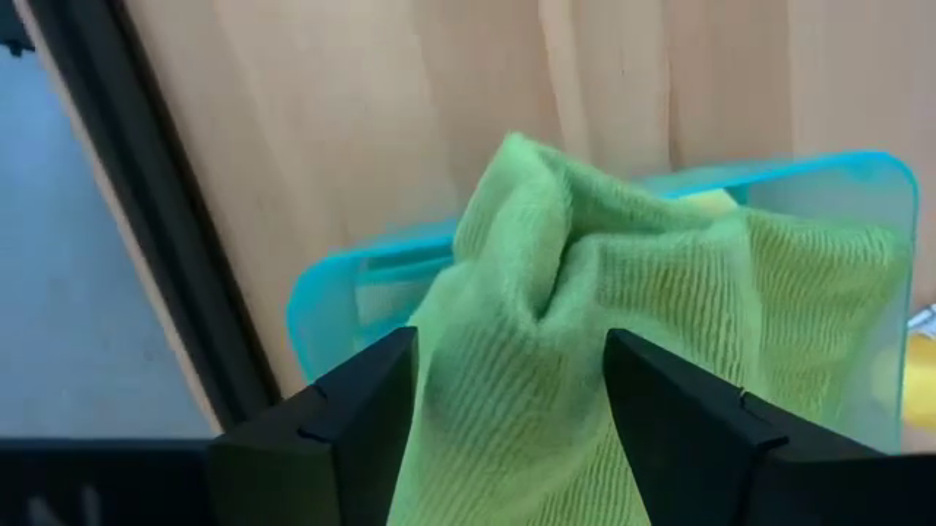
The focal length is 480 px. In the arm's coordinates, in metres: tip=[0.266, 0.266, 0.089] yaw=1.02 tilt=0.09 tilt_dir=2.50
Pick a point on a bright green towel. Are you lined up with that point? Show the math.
Bright green towel: pixel (585, 336)
Where the gripper would land: (516, 350)
Offset right in the image ≈ 0.015 m
Offset up in the image ≈ 0.004 m
Image right, in the arm's axes = (cos(yaw), sin(yaw)) = (cos(1.02), sin(1.02)) = (0.523, 0.852)
Image up, in the arm's axes = (-sin(yaw), cos(yaw)) = (-0.852, 0.523)
Move = offset right × image right + offset up × image up = 0.015 × (0.523, 0.852) + 0.004 × (-0.852, 0.523) = (0.004, 0.015) m
New position = tip + move = (0.266, 0.266) + (0.004, 0.015) = (0.270, 0.281) m
Distance to move = √(0.004² + 0.015²) = 0.016 m
Lined up (within 0.02 m)? 0.016 < 0.02, so yes
